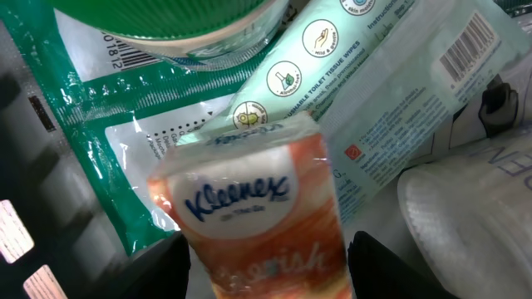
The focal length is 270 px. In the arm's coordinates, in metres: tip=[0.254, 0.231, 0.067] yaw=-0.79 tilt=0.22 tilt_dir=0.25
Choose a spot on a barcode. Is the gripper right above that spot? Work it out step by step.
Barcode: pixel (470, 48)
Where the gripper would land: (265, 245)
Error right in the picture ~ 0.082 m
Error up in the picture ~ 0.069 m
Picture right, in the arm's axes = (cos(yaw), sin(yaw)) = (cos(-0.79), sin(-0.79)) = (0.704, -0.710)
Picture up, in the arm's axes = (-sin(yaw), cos(yaw)) = (0.710, 0.704)
Move = error right * picture right + error up * picture up = 0.082 * (0.704, -0.710) + 0.069 * (0.710, 0.704) = (0.107, -0.010) m
New position = tip + move = (0.254, 0.231) + (0.107, -0.010) = (0.361, 0.221) m
Distance to move = sqrt(0.107**2 + (-0.010)**2) = 0.107 m
Lined up (within 0.02 m)? 0.107 >= 0.02, so no
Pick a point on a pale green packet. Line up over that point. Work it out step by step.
Pale green packet: pixel (450, 46)
Where the gripper would land: (265, 245)
Error right in the picture ~ 0.073 m
Error up in the picture ~ 0.070 m
Picture right, in the arm's axes = (cos(yaw), sin(yaw)) = (cos(-0.79), sin(-0.79)) = (0.704, -0.710)
Picture up, in the arm's axes = (-sin(yaw), cos(yaw)) = (0.710, 0.704)
Move = error right * picture right + error up * picture up = 0.073 * (0.704, -0.710) + 0.070 * (0.710, 0.704) = (0.101, -0.003) m
New position = tip + move = (0.254, 0.231) + (0.101, -0.003) = (0.355, 0.228) m
Distance to move = sqrt(0.101**2 + (-0.003)**2) = 0.101 m
Lined up before the move (within 0.02 m)? 0.101 >= 0.02, so no
